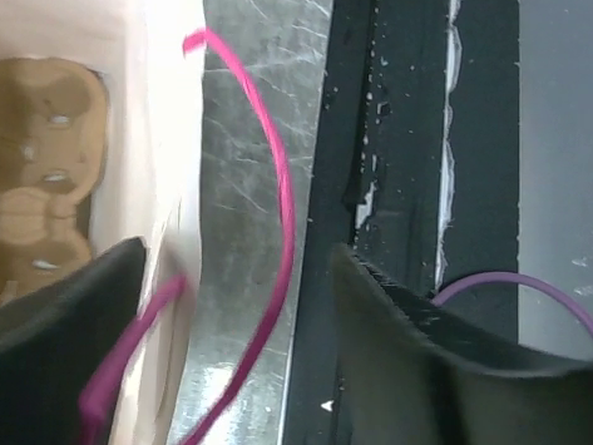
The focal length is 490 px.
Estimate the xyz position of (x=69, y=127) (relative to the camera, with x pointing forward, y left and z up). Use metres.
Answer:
(0.318, 0.154, 0.065)

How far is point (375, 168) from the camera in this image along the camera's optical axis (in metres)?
0.393

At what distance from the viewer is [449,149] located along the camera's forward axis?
0.388 m

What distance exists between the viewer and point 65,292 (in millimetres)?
99

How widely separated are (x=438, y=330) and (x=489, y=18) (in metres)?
0.392

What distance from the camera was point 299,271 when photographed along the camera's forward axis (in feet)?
1.268

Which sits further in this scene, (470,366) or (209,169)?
(209,169)

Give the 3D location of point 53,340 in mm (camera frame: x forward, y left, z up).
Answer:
(85, 43, -21)

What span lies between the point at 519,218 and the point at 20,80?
0.367m

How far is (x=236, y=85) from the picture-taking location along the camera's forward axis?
16.42 inches

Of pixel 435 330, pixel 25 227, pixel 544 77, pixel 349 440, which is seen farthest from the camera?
pixel 544 77

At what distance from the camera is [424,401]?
7.3 cm

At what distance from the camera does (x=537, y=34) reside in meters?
0.401

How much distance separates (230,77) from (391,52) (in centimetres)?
13.8

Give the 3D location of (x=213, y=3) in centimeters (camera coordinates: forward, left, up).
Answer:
(43.3, 7.5, 20.0)

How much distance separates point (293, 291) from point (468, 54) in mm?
236

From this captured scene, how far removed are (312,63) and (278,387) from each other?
0.264 meters

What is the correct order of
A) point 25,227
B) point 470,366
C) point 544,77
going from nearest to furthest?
point 470,366, point 25,227, point 544,77

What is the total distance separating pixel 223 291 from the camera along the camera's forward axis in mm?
384

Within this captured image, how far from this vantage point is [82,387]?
3.96 inches

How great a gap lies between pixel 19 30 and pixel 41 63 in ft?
0.086

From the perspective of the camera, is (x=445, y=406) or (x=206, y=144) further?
(x=206, y=144)
